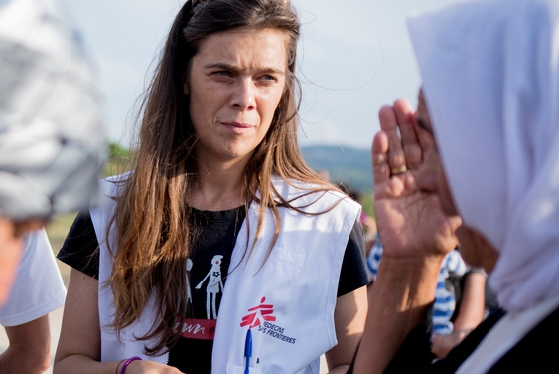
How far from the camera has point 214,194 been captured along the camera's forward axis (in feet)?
9.26

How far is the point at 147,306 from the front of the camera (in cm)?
250

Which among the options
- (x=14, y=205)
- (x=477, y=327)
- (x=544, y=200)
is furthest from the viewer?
(x=477, y=327)

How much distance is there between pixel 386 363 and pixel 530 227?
75cm

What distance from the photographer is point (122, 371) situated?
2346 millimetres

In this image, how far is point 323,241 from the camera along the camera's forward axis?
8.74ft

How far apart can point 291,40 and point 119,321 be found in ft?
4.79

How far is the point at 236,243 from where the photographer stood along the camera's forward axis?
8.58ft

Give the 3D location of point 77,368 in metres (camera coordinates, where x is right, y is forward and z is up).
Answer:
(-0.79, 2.49, -0.71)

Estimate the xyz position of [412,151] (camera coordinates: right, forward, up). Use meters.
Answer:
(0.43, 2.22, 0.11)

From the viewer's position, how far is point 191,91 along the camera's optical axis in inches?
113

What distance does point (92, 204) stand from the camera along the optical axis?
1.13m

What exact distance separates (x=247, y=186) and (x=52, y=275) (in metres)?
0.90

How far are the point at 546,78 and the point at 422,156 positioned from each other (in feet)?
2.55

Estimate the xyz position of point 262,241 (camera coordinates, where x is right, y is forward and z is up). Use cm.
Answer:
(-7, 260, -21)

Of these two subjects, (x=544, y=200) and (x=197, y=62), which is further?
(x=197, y=62)

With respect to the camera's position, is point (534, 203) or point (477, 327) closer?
point (534, 203)

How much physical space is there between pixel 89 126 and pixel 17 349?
6.69 ft

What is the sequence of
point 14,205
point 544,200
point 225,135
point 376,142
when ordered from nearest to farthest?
point 14,205 < point 544,200 < point 376,142 < point 225,135

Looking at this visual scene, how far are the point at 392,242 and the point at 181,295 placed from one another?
2.86 ft

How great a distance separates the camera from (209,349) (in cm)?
249

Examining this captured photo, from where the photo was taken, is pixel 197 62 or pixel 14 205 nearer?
pixel 14 205

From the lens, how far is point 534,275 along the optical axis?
1.43 meters
